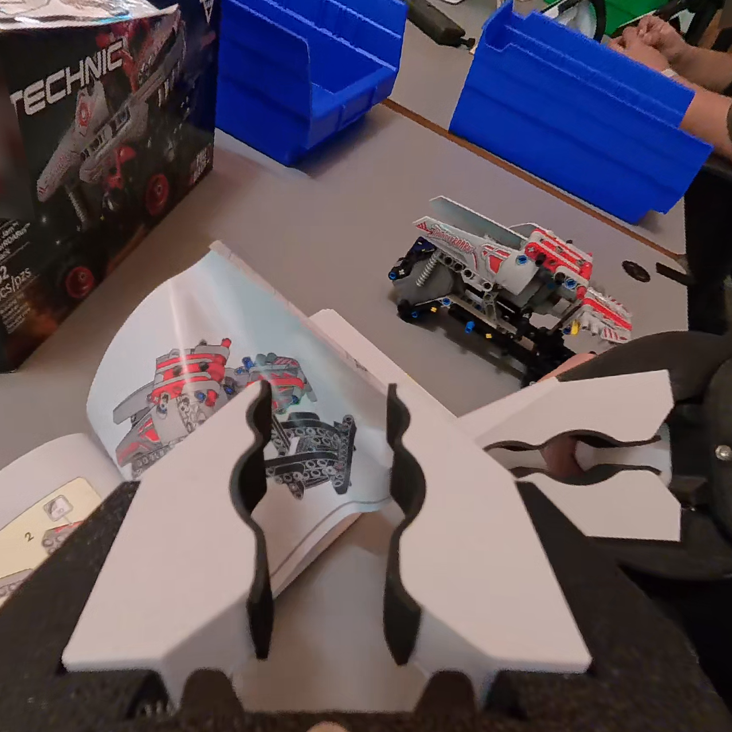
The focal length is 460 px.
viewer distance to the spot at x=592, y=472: 7.0 in
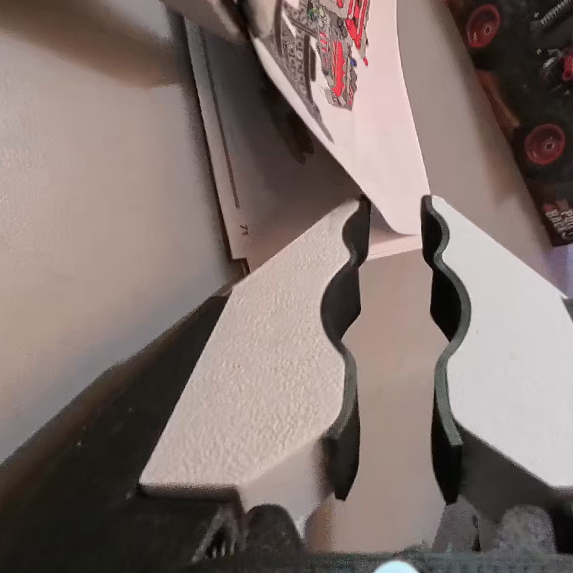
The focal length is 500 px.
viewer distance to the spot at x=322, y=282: 3.9 in
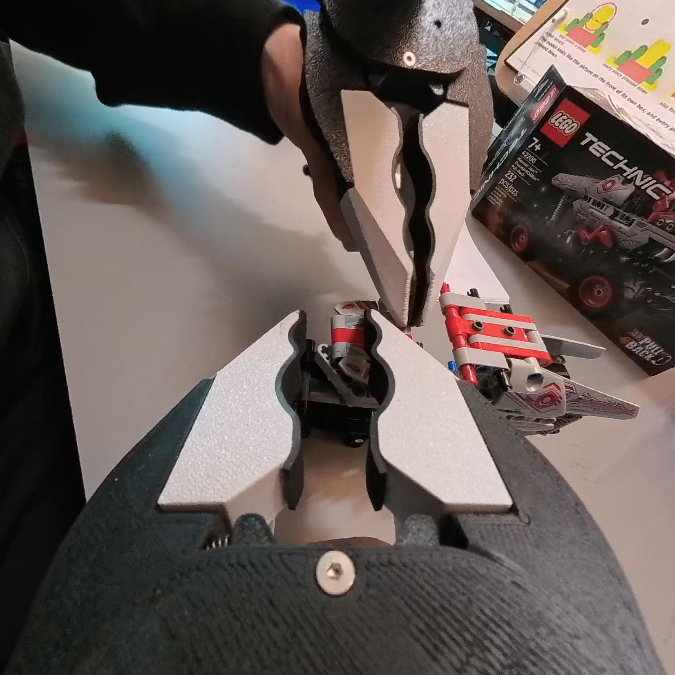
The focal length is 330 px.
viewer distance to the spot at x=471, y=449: 2.9 in
